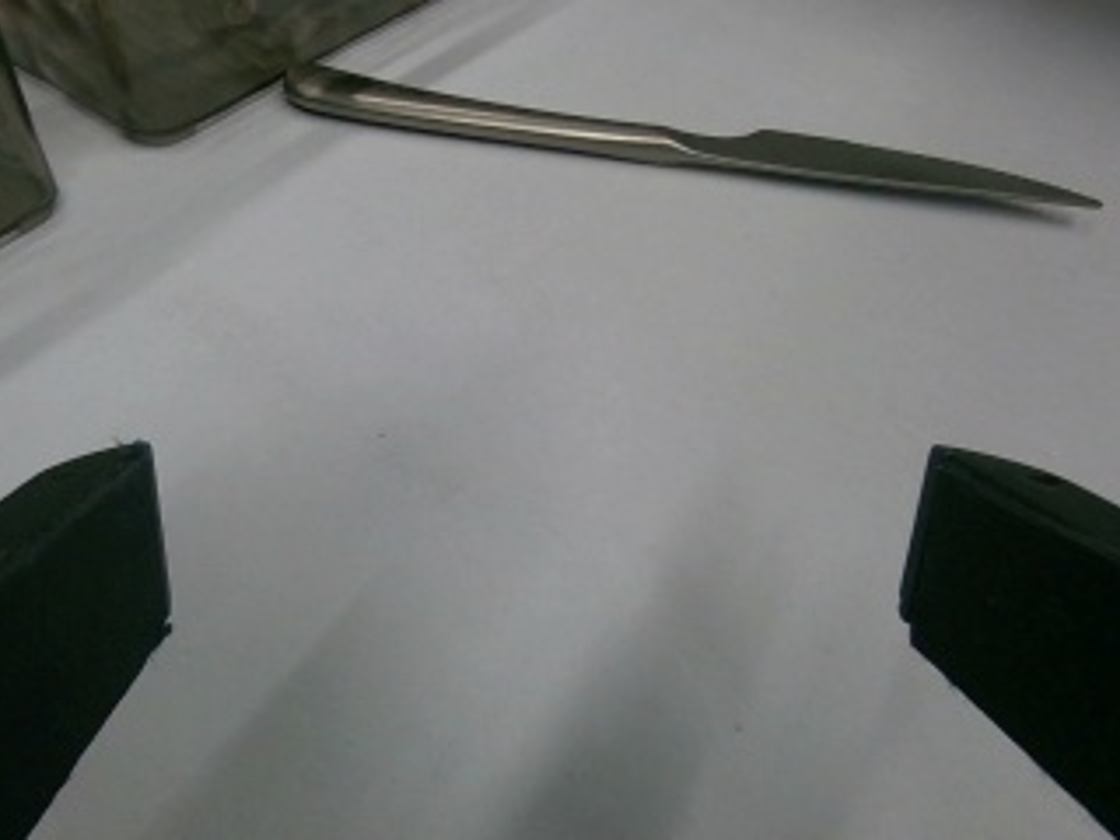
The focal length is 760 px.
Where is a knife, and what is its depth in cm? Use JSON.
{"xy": [327, 92], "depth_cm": 20.6}
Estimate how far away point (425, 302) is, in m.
0.17
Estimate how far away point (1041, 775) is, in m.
0.12
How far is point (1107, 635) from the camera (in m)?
0.07
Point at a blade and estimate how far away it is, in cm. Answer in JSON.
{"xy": [778, 152], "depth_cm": 21.4}
